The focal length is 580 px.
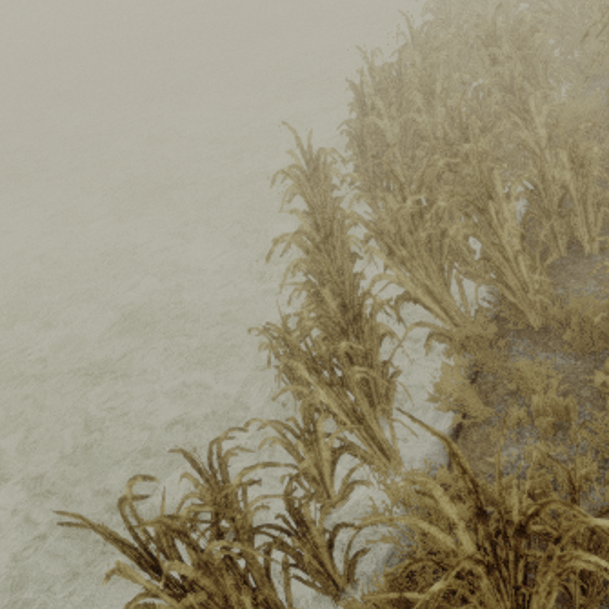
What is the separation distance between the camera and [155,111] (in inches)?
660

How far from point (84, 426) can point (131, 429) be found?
2.15 feet

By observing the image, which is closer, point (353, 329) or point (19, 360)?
point (353, 329)

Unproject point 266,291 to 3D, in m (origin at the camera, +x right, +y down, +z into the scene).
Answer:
(-0.51, -0.17, 7.63)

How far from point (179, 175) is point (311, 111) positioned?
3361mm

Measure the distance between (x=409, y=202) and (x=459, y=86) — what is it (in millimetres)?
5848

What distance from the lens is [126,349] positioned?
7413 millimetres

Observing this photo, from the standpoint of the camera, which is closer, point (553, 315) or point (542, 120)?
point (553, 315)

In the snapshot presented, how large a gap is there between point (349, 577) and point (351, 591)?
0.48ft

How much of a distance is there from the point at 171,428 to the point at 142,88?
54.9 ft

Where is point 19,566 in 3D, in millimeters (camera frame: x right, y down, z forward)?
(-2533, 2321, 5110)

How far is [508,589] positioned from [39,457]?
5337 millimetres

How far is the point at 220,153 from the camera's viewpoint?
491 inches

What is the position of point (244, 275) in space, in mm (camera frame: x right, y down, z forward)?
(-842, -404, 8115)

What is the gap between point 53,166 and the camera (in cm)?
1506

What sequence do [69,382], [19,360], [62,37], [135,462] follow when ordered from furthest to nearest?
[62,37]
[19,360]
[69,382]
[135,462]

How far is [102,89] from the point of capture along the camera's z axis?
21246mm

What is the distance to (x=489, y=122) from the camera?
758cm

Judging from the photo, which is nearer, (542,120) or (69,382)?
(542,120)

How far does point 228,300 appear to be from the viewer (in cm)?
770

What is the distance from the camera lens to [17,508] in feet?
18.7

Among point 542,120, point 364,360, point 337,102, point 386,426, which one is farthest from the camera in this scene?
point 337,102

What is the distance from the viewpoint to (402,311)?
654 cm
